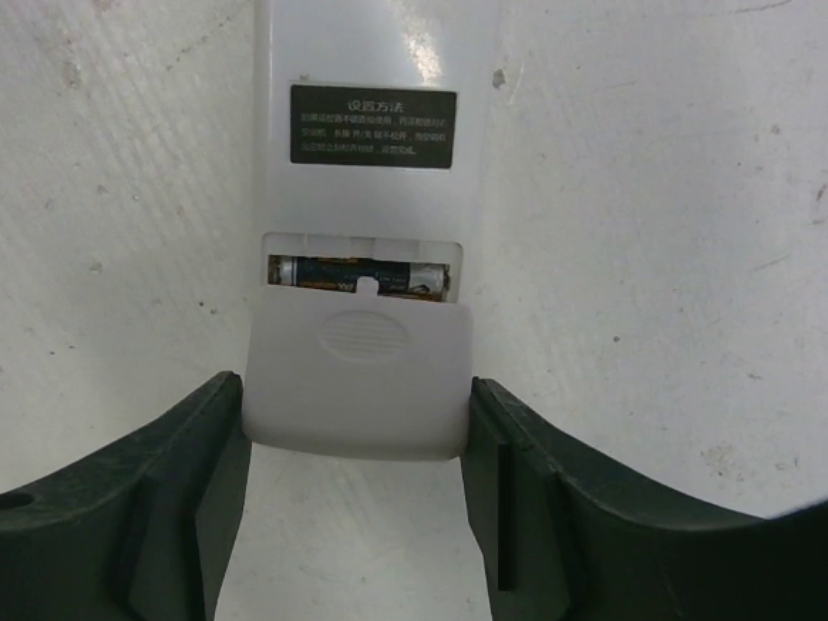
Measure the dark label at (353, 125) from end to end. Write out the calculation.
True size ≈ 3.7 cm
Edges: (291, 123), (454, 130)
Apparent size = sqrt((454 - 291)^2 + (130 - 123)^2) = 163 px
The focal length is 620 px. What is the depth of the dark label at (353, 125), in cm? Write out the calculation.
Depth = focal length * true size / apparent size = 620 * 3.7 / 163 = 14.1 cm
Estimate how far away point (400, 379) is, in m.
0.134
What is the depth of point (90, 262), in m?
0.164
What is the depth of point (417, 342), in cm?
13.5
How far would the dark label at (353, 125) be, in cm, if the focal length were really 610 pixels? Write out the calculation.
Depth = focal length * true size / apparent size = 610 * 3.7 / 163 = 13.8 cm
